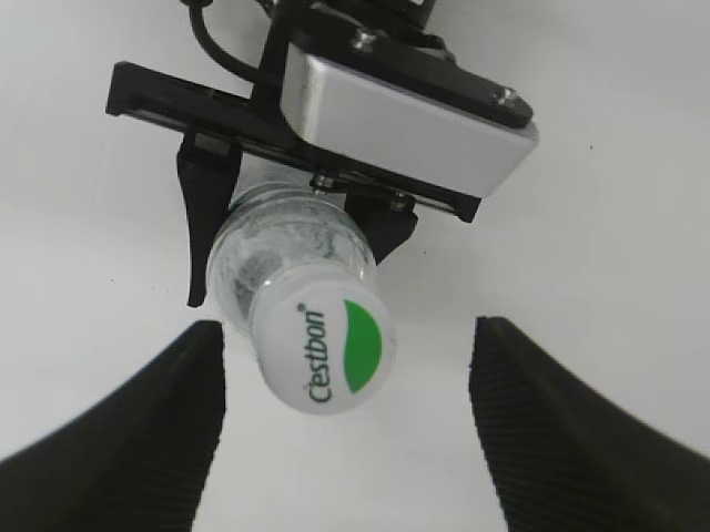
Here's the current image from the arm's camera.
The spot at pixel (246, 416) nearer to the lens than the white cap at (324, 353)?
No.
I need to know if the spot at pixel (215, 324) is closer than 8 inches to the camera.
Yes.
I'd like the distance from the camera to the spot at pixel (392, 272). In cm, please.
30.0
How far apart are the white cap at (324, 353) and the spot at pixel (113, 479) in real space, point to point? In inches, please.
2.0
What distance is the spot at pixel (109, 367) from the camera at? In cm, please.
27.7
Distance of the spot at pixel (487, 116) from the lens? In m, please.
0.141
